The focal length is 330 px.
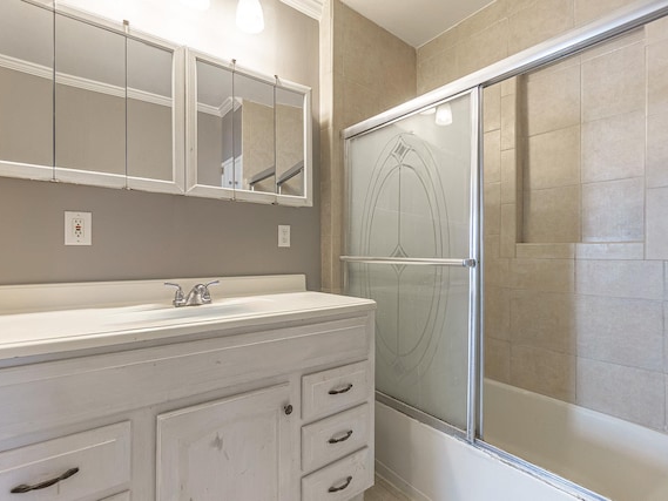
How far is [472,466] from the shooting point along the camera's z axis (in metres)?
1.25

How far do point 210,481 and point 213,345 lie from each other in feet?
1.25

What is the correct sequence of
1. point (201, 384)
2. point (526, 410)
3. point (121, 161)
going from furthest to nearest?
point (526, 410)
point (121, 161)
point (201, 384)

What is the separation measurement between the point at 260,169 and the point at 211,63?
0.48 metres

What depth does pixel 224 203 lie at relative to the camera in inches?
59.7

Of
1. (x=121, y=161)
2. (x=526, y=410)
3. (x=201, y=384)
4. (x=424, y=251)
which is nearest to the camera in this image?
(x=201, y=384)

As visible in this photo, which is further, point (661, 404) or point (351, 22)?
point (351, 22)

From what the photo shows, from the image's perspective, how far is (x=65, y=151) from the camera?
115 centimetres

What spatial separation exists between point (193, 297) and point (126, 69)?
91 cm

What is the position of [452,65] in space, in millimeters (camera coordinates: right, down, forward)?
(761, -1192, 2150)

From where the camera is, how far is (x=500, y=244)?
1990mm

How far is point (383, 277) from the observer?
68.6 inches

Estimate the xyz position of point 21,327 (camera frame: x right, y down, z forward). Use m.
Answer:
(-0.81, 0.20, 0.85)

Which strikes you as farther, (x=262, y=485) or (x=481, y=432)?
(x=481, y=432)

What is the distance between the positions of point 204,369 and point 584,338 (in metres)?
1.80

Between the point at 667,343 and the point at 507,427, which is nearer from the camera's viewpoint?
the point at 667,343

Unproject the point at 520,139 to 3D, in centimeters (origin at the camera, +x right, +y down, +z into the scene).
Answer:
(108, -65, 195)

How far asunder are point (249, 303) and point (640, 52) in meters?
2.09

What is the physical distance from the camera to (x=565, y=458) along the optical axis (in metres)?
1.63

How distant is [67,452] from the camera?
0.74 meters

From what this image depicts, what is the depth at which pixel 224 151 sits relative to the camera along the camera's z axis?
1471 millimetres

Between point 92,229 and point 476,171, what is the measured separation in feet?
4.71

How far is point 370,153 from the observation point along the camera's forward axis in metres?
1.79
